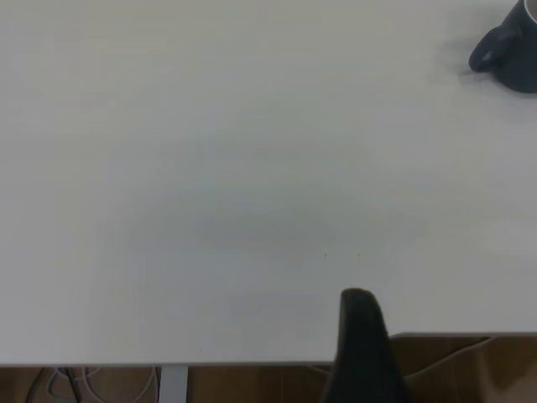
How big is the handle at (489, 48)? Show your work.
Actual size: about 5.8 cm
Edges: (472, 69), (509, 27)
Apparent size = sqrt((509 - 472)^2 + (69 - 27)^2) = 56 px
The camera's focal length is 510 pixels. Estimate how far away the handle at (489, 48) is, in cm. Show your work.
Distance from the camera = focal length * actual size / apparent size = 510 * 5.8 / 56 = 52.8 cm
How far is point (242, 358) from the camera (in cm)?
45.9
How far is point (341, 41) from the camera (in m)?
0.617
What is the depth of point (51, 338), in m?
0.463
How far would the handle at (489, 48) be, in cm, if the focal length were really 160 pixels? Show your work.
Distance from the camera = focal length * actual size / apparent size = 160 * 5.8 / 56 = 16.6 cm
